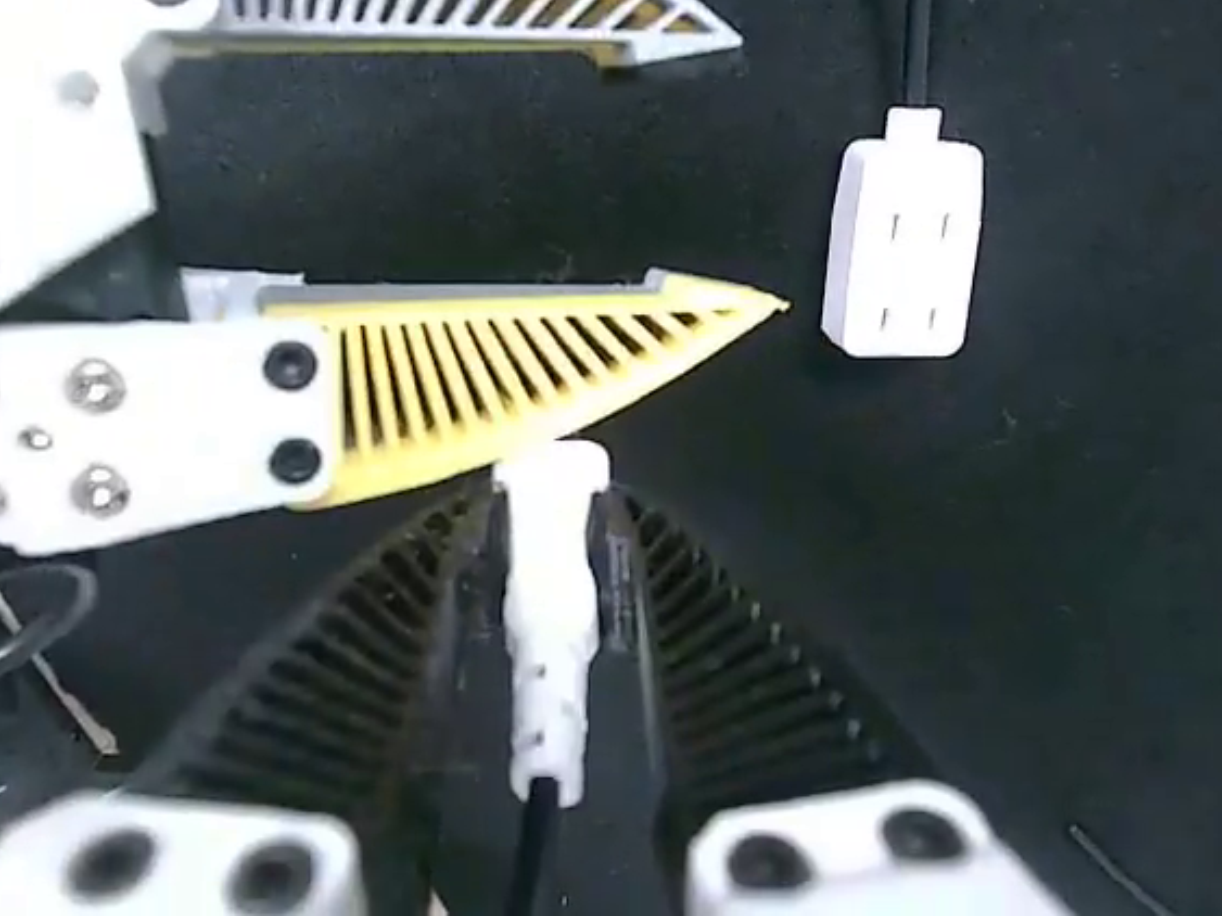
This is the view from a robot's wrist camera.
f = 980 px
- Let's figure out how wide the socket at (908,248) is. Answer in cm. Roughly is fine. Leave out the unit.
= 3
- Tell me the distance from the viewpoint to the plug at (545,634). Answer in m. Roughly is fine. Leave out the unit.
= 0.12
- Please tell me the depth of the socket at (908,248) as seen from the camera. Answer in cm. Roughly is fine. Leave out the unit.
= 23
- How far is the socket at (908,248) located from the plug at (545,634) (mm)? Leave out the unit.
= 148
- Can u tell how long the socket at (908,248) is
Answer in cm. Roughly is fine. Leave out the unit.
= 6
